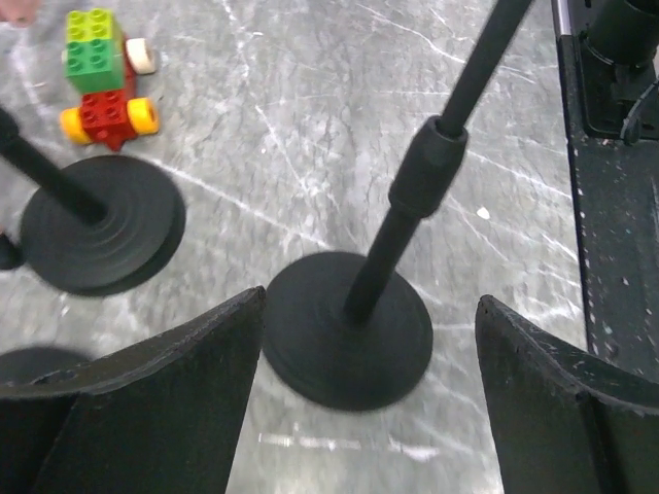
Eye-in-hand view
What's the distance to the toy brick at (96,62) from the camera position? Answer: About 32.3 centimetres from the camera.
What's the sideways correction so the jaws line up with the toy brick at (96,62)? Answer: For the toy brick at (96,62): 21.1 centimetres left.
